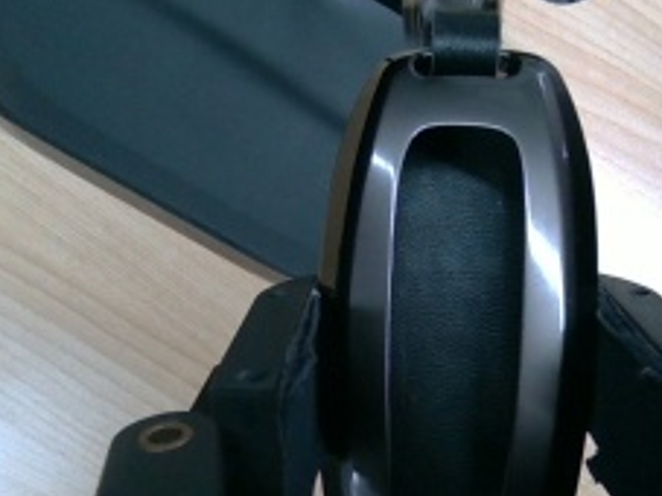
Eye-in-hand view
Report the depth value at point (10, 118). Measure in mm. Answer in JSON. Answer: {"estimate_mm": 334}
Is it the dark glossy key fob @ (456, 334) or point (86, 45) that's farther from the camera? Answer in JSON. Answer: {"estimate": "point (86, 45)"}
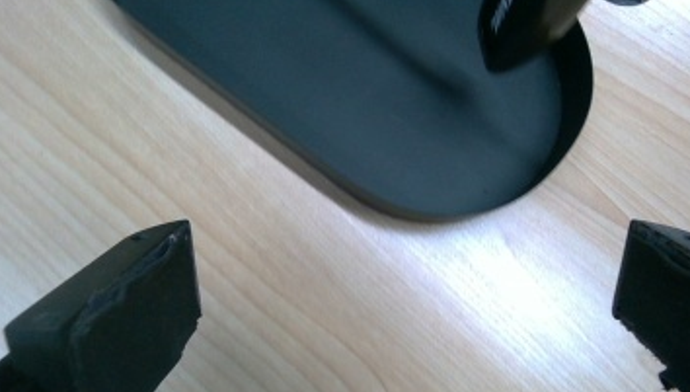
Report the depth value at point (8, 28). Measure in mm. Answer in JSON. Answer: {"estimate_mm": 252}
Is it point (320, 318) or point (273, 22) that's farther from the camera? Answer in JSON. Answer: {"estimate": "point (273, 22)"}
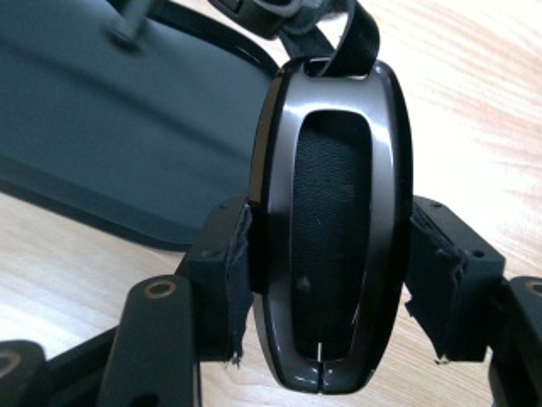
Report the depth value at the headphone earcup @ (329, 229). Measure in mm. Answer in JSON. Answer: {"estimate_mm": 89}
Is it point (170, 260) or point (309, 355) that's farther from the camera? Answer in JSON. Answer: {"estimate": "point (170, 260)"}
